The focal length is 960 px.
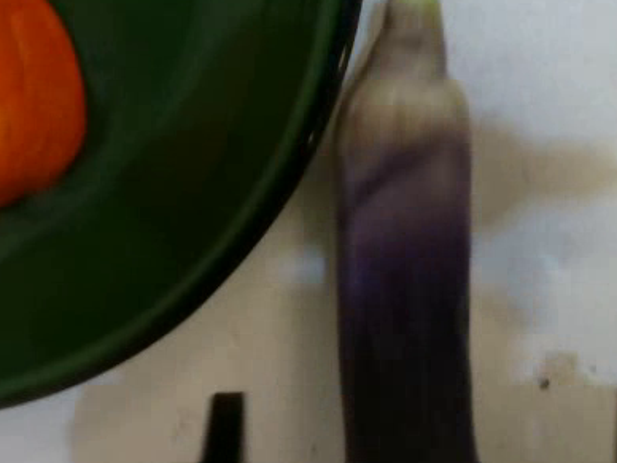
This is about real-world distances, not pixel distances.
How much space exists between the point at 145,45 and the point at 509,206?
9.4 centimetres

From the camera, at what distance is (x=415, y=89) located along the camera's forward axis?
0.205 meters

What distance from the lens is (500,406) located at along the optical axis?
0.793 feet

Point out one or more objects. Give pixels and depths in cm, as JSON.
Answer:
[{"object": "eggplant", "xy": [409, 306], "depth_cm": 20.3}]

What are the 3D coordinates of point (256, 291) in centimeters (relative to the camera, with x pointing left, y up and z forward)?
(1.3, -1.5, 24.1)

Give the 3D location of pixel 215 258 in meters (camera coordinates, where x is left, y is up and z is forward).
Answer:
(0.021, -0.006, 0.212)

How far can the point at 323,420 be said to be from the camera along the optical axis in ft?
0.810

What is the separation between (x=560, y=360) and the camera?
23.8 centimetres

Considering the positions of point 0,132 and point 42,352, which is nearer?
point 0,132

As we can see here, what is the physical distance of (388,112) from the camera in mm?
203

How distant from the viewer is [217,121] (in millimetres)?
224

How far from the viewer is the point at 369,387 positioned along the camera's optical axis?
0.204 m

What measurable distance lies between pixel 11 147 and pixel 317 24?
68 millimetres

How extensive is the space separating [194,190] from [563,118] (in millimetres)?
86

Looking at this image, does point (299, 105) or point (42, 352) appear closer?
point (299, 105)

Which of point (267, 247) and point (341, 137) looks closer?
point (341, 137)

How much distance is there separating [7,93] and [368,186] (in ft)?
0.251

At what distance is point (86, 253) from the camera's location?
0.769 ft
